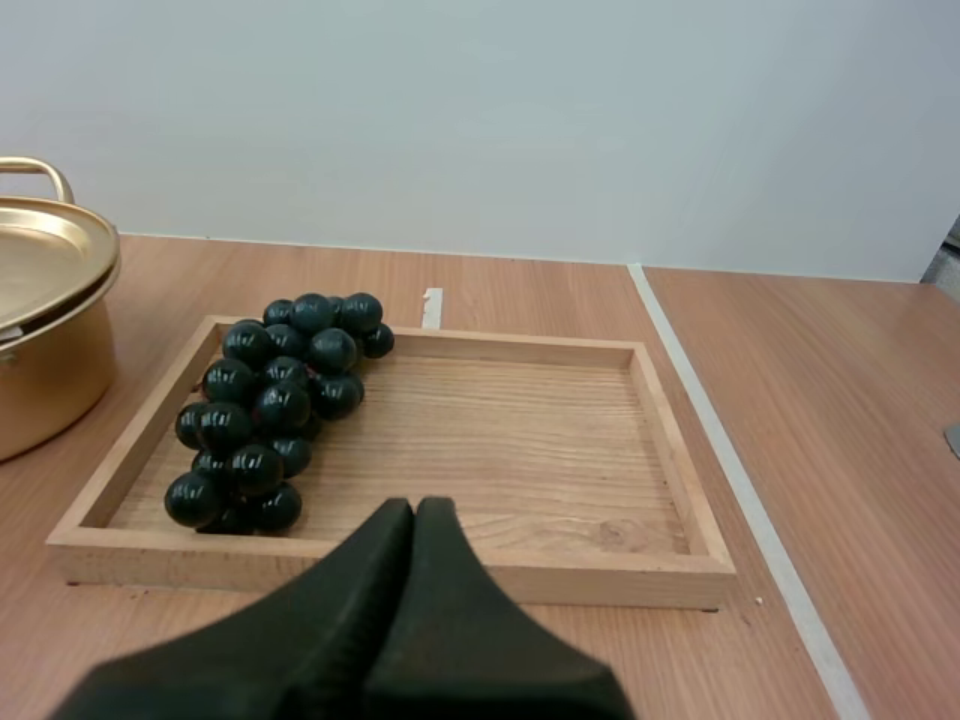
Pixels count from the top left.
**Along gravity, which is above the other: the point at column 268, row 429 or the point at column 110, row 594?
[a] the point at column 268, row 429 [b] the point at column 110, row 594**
a

